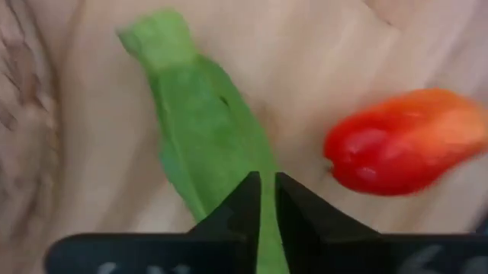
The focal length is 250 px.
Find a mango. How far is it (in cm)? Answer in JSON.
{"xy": [404, 141], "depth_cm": 14.2}
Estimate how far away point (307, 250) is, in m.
0.065
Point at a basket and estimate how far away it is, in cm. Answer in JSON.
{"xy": [24, 144], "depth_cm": 13.8}
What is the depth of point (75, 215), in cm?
16.2
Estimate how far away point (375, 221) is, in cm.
22.6
